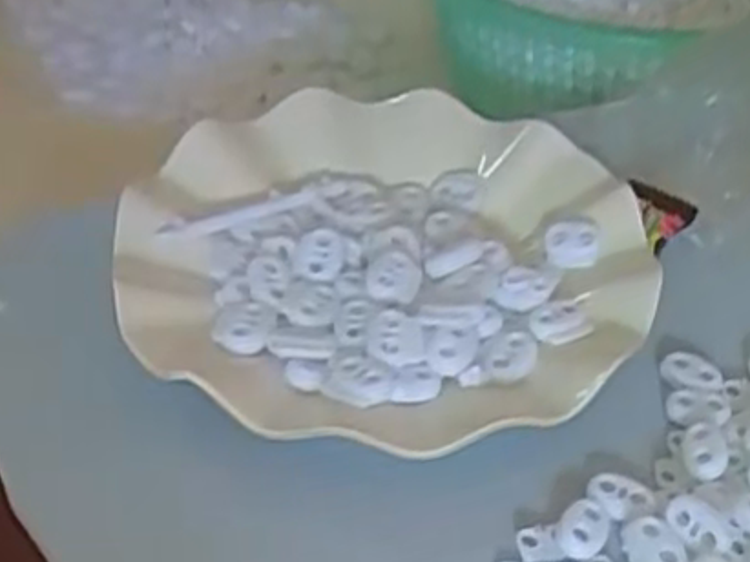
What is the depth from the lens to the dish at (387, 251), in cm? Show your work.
Opposite edges: (112, 271), (663, 271)
Real span across the view ≈ 19.2 cm
Span in pixels = 663 − 112 = 551 px
Focal length ≈ 1160 px
Distance = focal length × real span ÷ span in pixels = 1160 × 19.2 ÷ 551 = 40.4 cm
